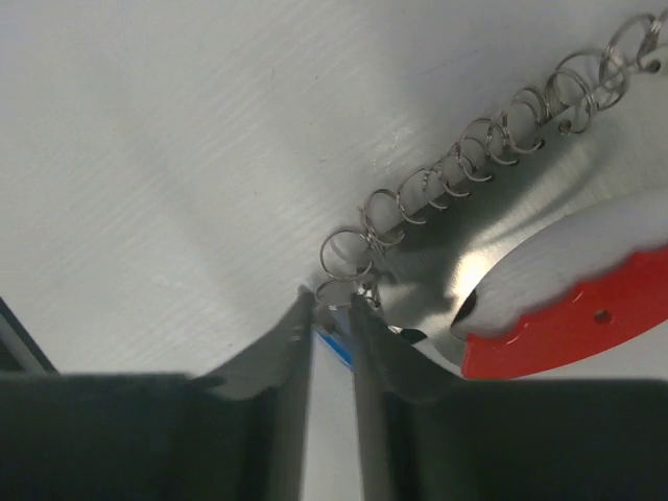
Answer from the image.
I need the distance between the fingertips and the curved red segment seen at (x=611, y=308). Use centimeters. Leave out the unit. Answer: 11.3
